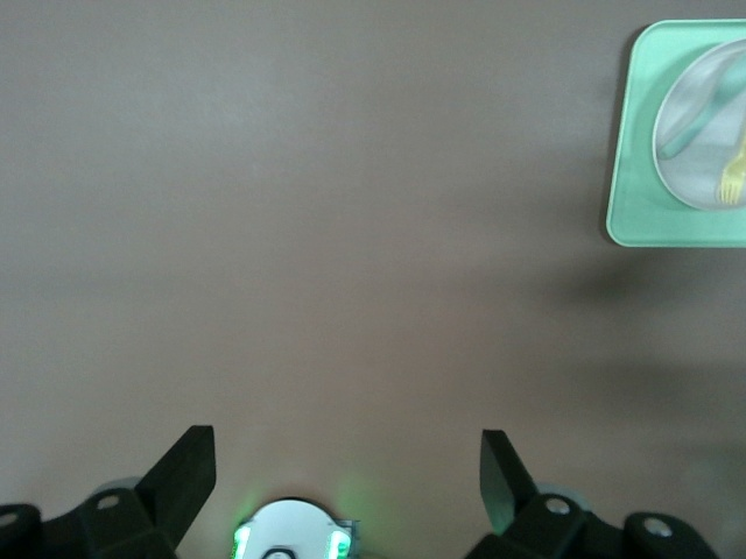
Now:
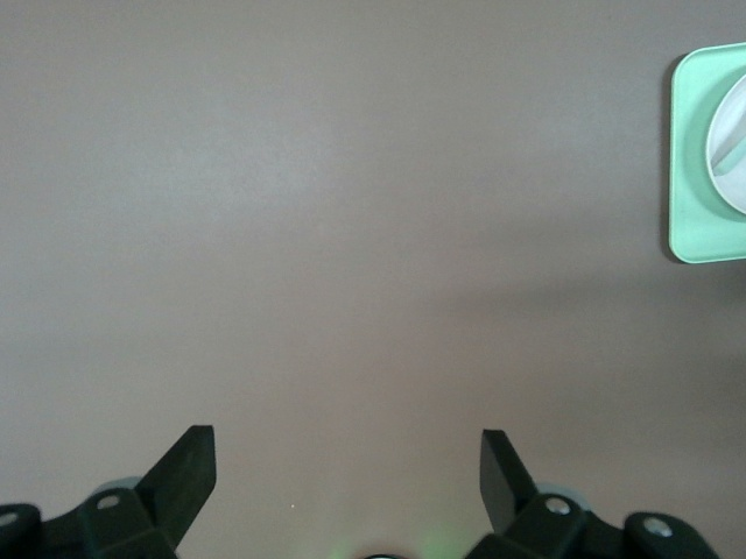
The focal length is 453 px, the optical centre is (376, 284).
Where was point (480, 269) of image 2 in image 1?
[415, 229]
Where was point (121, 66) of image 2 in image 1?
out of view
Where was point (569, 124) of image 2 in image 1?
[521, 86]
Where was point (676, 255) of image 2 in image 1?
[611, 236]
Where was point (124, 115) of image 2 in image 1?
[43, 17]
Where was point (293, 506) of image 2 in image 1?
hidden
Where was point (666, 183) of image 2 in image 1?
[611, 161]
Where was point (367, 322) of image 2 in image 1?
[296, 270]
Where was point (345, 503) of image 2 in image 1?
[263, 447]
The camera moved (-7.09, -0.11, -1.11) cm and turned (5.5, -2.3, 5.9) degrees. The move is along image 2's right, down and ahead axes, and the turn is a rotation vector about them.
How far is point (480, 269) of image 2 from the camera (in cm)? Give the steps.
In image 1: (415, 229)
Lens distortion: small
Without the rotation = (415, 229) rotated by (-5.5, 2.3, -5.9) degrees = (429, 268)
Shift in x = 429 - 480 = -51 px
Pixels from centre = 429 - 376 = 53 px
Depth = (focal length * move right - pixels from centre * move ahead) / shift = (453 * (-7.09) - 53 * (-1.11)) / (-51) = (-3211.77 - (-58.83)) / (-51) = -3152.94 / (-51) = 61.8 cm
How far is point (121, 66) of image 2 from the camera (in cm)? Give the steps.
In image 1: out of view, so can't triangulate
Depth ≈ 57.7 cm
